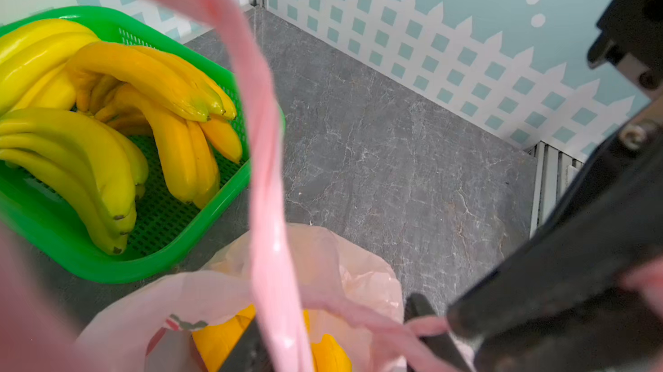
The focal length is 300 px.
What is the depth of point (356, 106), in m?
0.587
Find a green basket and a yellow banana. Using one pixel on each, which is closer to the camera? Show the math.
Green basket: at (172, 225), depth ~ 37.5 cm
Yellow banana: at (55, 176), depth ~ 33.8 cm
Comparison: 33.8 < 37.5
Closer to the camera: yellow banana
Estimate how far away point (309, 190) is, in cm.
45.4
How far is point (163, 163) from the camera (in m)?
0.329
